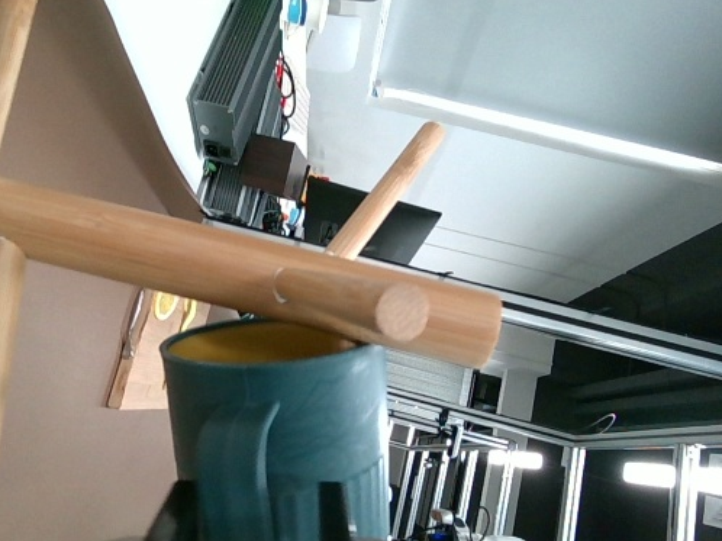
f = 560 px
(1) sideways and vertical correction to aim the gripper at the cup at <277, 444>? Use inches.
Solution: right by 0.2in / up by 0.9in
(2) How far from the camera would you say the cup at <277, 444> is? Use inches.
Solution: 6.2in
